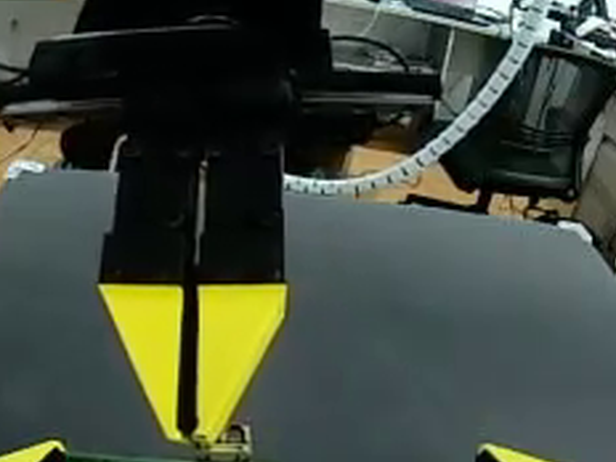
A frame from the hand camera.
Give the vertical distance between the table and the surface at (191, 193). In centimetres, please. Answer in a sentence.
Its height is 20.9 cm.
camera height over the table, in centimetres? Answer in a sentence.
It's 28.6 cm up.
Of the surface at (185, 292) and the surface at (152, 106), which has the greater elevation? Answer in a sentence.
It's the surface at (152, 106).
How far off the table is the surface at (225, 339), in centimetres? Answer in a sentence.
It's 18.6 cm up.
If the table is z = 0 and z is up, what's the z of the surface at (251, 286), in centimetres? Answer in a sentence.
Its height is 19.5 cm.
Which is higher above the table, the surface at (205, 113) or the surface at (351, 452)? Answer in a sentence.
The surface at (205, 113) is higher.
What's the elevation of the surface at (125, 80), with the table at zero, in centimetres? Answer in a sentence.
Its height is 23.4 cm.
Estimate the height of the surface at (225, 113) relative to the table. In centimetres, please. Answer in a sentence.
Its height is 22.8 cm.
